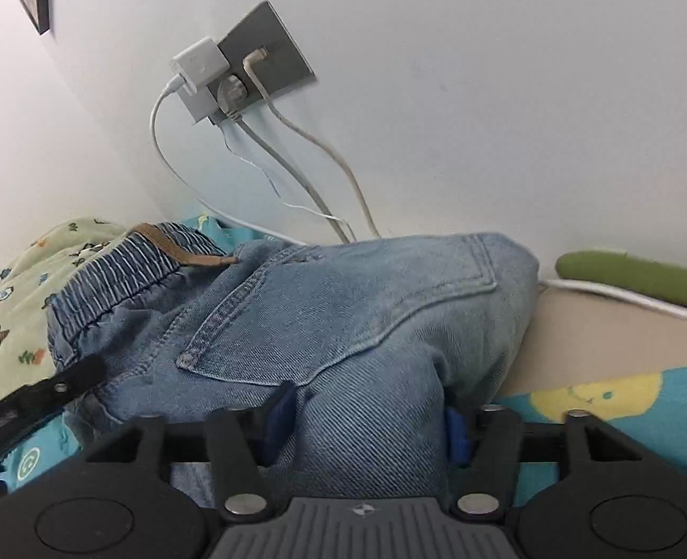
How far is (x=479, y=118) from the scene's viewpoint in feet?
0.781

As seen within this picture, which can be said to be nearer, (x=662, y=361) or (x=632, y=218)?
(x=662, y=361)

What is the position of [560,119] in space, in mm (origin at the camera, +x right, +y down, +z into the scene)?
(126, -96, 196)

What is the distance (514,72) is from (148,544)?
10.04 inches

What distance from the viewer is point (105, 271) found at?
24.2 centimetres

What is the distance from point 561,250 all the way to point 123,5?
62.0 centimetres

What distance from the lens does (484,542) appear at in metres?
0.045

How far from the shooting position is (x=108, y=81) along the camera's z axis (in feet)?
2.183

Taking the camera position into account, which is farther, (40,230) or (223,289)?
(40,230)

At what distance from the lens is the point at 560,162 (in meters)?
0.216

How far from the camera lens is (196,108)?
432 mm

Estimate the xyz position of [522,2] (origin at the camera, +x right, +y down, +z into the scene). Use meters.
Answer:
(0.092, -0.149, 0.157)

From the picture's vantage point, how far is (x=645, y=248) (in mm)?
205

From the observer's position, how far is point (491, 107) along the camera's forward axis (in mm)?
225

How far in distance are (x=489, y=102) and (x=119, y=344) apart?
27.3 centimetres

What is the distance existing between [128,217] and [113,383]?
120.5cm

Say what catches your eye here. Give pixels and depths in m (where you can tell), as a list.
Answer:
- jeans (365, 308)
- green bolster (683, 282): 0.164 m

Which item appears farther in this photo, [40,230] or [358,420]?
[40,230]
